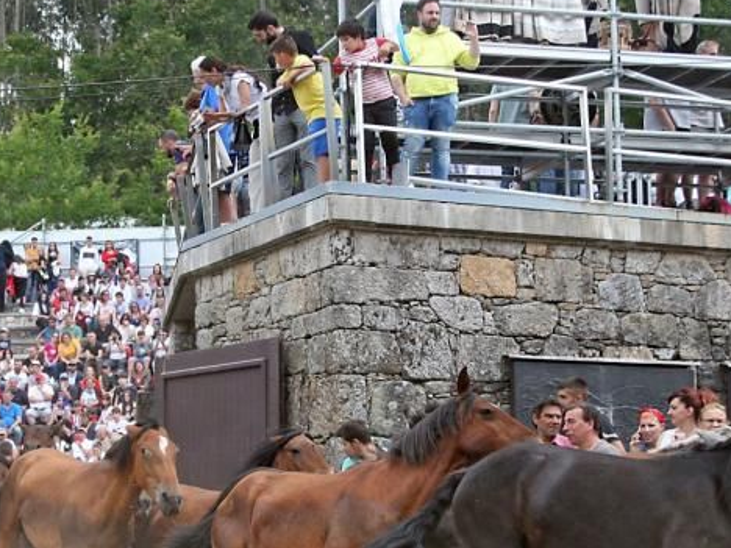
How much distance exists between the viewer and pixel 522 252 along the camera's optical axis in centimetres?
1332

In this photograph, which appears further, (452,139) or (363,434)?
(452,139)

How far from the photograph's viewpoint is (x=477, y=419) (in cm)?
947

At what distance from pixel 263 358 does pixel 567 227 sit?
264 cm

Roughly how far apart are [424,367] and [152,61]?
4389 centimetres

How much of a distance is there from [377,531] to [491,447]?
80cm

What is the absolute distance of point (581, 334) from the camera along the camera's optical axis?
13.4 meters

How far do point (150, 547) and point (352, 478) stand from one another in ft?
9.66

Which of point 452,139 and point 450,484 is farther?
point 452,139

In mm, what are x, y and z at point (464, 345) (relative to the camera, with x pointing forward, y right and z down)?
(12958, 763, 555)

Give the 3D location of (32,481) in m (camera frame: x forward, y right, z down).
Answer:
(12.57, -2.53, 1.58)

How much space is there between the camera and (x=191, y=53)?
5551 cm

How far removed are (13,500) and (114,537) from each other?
1.43 metres

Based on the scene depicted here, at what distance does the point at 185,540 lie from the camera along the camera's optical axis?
10.6 m

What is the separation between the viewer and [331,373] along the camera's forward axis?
12.6 m

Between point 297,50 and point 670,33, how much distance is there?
177 inches

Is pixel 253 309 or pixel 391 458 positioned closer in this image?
pixel 391 458

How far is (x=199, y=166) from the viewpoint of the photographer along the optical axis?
16.2 metres

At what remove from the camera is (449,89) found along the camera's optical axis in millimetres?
13527

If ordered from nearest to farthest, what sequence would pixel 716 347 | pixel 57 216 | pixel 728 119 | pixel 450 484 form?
pixel 450 484
pixel 716 347
pixel 728 119
pixel 57 216

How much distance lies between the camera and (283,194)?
1437cm

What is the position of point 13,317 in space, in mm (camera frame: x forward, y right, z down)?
(33702, -7149, 885)

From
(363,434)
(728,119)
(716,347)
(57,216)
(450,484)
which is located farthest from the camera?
(57,216)
